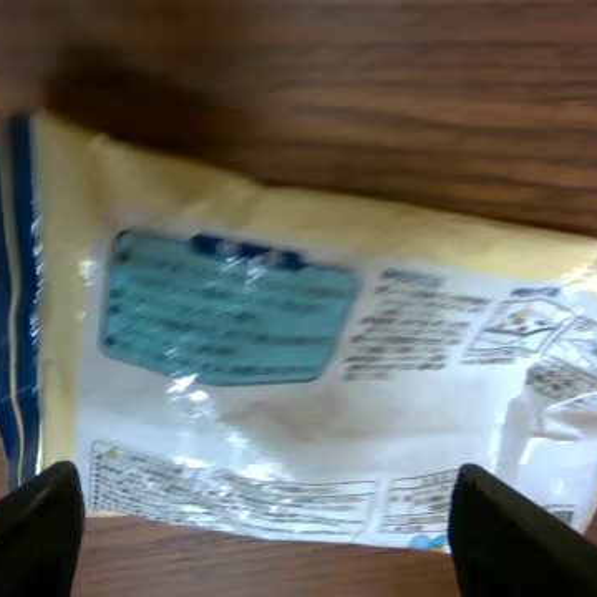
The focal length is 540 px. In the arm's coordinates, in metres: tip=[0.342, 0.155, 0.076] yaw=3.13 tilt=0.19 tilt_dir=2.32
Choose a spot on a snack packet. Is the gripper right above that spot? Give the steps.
Snack packet: pixel (277, 347)
Spot straight below the gripper: (235, 298)
Offset right in the image ≈ 0.012 m
Offset up in the image ≈ -0.018 m
Image right, in the arm's axes = (cos(yaw), sin(yaw)) = (cos(3.13), sin(3.13)) = (-1.000, 0.012)
Image up, in the arm's axes = (-sin(yaw), cos(yaw)) = (-0.012, -1.000)
Move = offset right · image right + offset up · image up = 0.012 · (-1.000, 0.012) + (-0.018) · (-0.012, -1.000) = (-0.012, 0.018) m
Target = tip + move = (0.342, 0.155) + (-0.012, 0.018) = (0.330, 0.173) m
Length of the move = √((-0.012)² + 0.018²) = 0.022 m
Lined up (within 0.02 m)? 0.022 ≥ 0.02, so no
